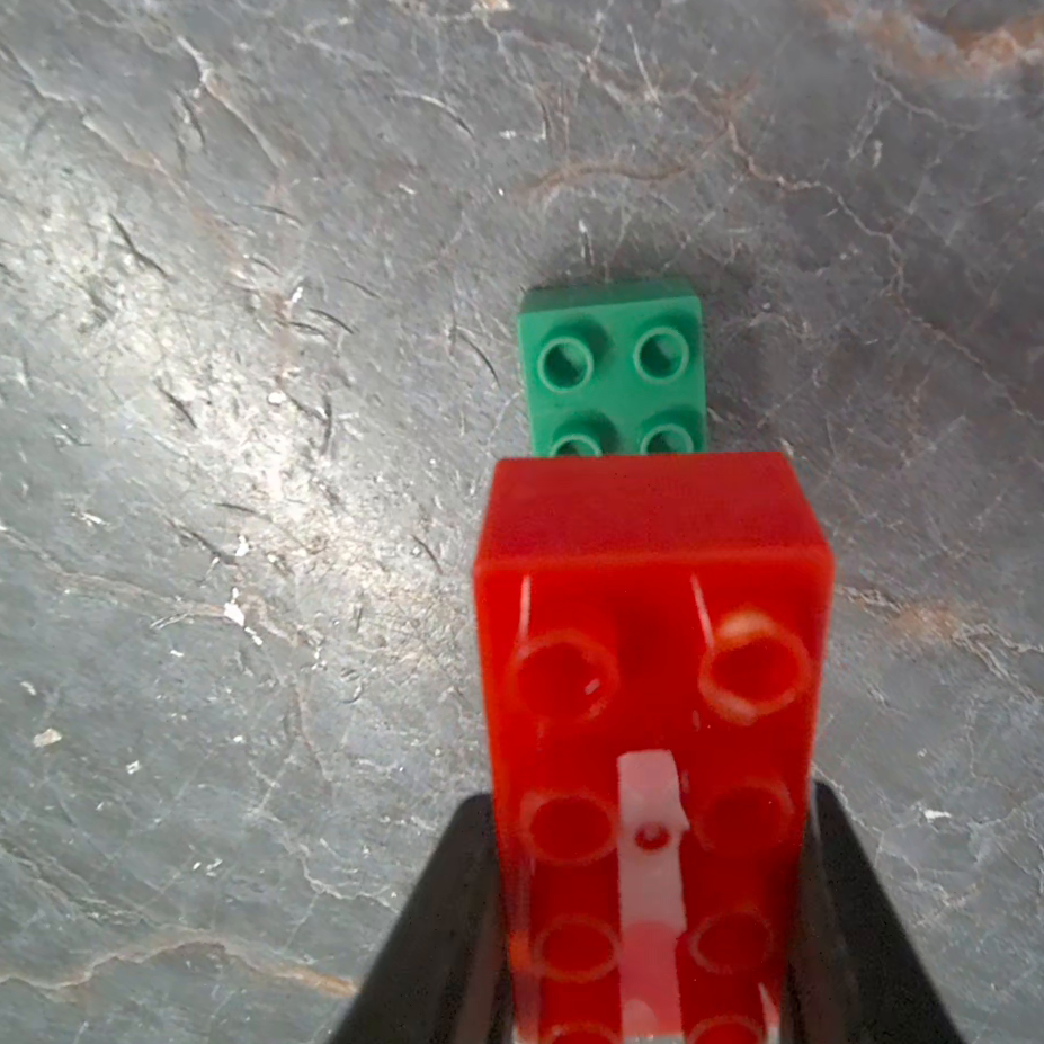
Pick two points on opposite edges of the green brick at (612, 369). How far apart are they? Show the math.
Actual size: about 3.1 cm
Edge pixels: (523, 374), (703, 364)
Size in pixels = sqrt((703 - 523)^2 + (374 - 364)^2) = 180 px
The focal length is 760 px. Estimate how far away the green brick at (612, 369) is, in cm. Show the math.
Distance from the camera = focal length * actual size / size in pixels = 760 * 3.1 / 180 = 13.1 cm
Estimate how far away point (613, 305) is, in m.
0.128
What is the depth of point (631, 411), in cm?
13.2
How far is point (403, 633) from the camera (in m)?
0.169
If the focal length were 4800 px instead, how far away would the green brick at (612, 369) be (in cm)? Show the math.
Distance from the camera = focal length * actual size / size in pixels = 4800 * 3.1 / 180 = 82.7 cm
